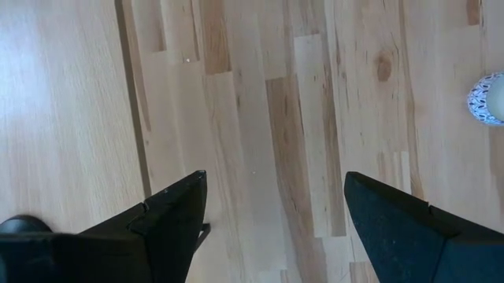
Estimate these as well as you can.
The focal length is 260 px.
the patterned tealight cup at pixel [485, 99] in-plane fingertip correction: right 25cm, up 1cm
remaining end effector advance to the patterned tealight cup at pixel [485, 99]: 19cm
